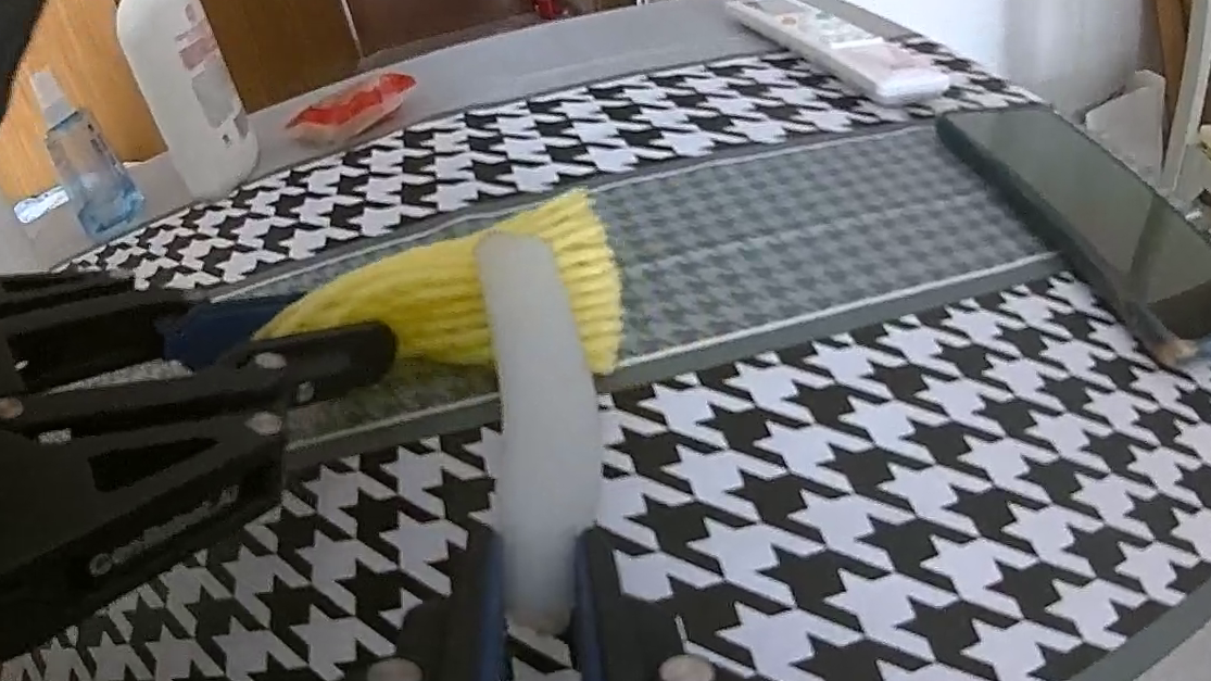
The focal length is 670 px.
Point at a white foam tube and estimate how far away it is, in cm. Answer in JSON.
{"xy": [550, 467], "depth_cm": 13.7}
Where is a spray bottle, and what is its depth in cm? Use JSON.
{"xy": [188, 89], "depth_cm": 31.8}
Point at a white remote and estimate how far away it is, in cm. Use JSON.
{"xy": [894, 74], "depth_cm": 27.0}
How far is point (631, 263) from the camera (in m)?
0.23
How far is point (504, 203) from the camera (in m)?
0.27
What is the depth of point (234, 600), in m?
0.16
